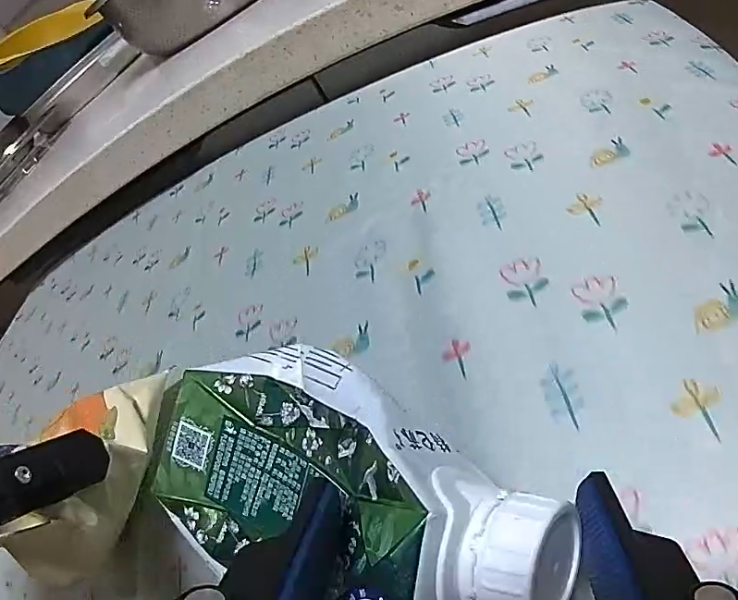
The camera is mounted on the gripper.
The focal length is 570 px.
the point at (145, 336) depth value:
12.9in.
3D dist the point at (272, 80) to the point at (221, 43):
4.5in.
the point at (582, 133) camera range:
9.7in.
the point at (426, 12) depth:
14.5in.
line length the point at (582, 133) to the point at (719, 316):
4.9in.
